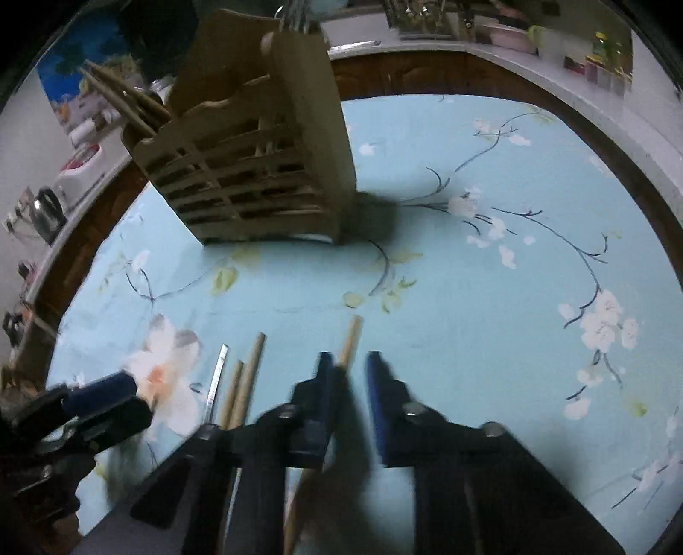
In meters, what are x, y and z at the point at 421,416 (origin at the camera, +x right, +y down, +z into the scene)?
(0.024, 0.040, 0.077)

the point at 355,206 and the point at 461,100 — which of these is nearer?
the point at 355,206

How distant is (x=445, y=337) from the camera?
12.5 centimetres

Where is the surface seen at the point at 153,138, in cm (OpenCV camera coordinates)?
(-12.7, -10.1, 11.4)

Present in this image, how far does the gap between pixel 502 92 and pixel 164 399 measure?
0.91m

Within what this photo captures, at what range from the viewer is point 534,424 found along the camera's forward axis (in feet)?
0.29

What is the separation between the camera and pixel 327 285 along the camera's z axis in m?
0.16

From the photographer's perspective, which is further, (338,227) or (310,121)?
(338,227)

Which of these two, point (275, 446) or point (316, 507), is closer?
point (275, 446)

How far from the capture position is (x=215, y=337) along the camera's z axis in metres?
0.16

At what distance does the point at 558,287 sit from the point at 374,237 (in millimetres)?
125

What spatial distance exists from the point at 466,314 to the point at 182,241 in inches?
10.31

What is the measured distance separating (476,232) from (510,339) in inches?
2.96

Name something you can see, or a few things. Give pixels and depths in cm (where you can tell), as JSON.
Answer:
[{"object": "kettle", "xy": [47, 214]}, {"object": "separate wooden chopstick", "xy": [351, 342], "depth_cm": 13.5}]

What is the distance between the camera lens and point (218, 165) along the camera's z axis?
0.13m

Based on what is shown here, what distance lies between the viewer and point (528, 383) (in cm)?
10.0

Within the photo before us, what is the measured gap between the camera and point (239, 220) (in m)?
0.18

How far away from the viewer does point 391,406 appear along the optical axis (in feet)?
0.28
